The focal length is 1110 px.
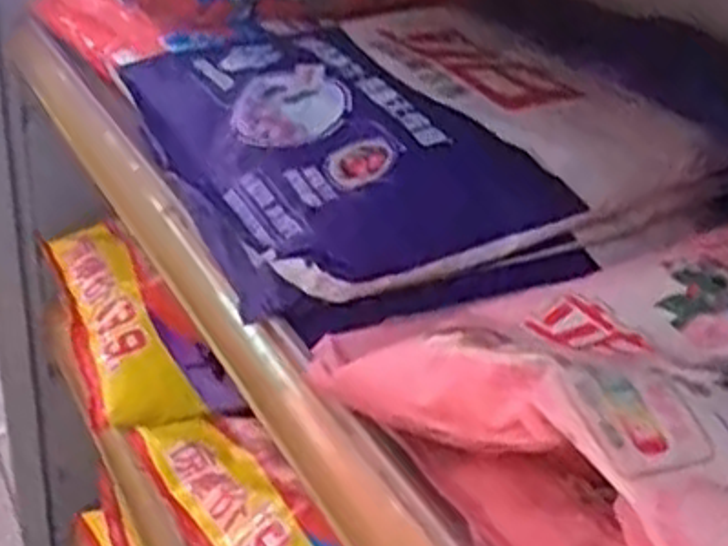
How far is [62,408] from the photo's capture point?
1192mm

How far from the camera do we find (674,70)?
0.65 m

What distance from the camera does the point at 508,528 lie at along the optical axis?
0.40m

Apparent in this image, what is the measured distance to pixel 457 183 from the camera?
52.2 cm

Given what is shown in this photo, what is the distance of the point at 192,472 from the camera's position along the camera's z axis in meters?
0.79

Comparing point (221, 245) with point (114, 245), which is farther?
point (114, 245)

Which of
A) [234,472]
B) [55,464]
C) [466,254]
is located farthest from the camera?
[55,464]

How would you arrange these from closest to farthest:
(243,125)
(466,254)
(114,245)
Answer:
1. (466,254)
2. (243,125)
3. (114,245)

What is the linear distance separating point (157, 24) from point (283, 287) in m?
0.33

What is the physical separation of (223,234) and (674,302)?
0.742ft

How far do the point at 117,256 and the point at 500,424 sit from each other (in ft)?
2.12

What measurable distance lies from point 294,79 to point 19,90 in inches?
20.02

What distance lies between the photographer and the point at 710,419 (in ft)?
1.15

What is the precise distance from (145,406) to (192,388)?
4.0 centimetres

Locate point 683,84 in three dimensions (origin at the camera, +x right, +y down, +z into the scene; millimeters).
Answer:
(184, -109, 648)

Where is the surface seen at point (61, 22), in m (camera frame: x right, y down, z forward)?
(-0.249, -0.206, 0.897)

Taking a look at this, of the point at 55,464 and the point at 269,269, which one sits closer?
the point at 269,269

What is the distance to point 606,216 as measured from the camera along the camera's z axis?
1.866ft

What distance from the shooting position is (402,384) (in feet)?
1.39

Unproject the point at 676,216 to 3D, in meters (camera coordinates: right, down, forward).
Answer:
(0.165, -0.030, 0.596)

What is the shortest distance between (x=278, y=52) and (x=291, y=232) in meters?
0.16

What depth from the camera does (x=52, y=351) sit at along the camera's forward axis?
115.3cm

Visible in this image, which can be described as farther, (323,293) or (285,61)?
(285,61)
